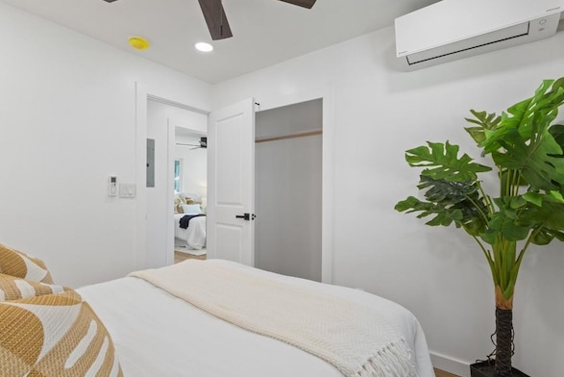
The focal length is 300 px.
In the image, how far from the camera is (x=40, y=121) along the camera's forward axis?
7.28 ft

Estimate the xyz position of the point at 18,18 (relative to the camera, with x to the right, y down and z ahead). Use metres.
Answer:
(-1.87, -1.20, 2.13)

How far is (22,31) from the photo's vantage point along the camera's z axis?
7.03 feet

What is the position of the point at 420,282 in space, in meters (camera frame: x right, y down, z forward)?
(1.00, 0.68, 2.12)

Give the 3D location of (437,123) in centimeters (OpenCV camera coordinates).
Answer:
(110, -46, 209)

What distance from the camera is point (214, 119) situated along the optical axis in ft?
11.1

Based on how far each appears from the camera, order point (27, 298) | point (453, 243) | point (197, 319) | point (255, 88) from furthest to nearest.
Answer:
1. point (255, 88)
2. point (453, 243)
3. point (197, 319)
4. point (27, 298)

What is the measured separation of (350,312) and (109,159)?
2387 millimetres

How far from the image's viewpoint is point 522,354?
5.74ft

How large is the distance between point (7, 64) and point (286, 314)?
8.25 feet

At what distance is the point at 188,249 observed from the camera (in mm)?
5709

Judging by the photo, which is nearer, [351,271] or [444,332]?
[444,332]

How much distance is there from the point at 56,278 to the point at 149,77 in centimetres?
193

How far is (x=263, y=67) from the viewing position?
3074 millimetres

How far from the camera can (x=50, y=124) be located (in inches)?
89.2

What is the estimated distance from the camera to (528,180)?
125 cm

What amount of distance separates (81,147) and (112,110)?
0.43 m

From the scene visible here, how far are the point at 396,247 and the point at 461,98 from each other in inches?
44.7

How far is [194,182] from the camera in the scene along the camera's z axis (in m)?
7.53

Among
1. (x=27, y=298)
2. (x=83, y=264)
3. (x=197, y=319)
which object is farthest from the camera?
(x=83, y=264)

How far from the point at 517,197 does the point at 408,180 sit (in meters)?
0.89

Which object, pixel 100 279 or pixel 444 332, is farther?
pixel 100 279
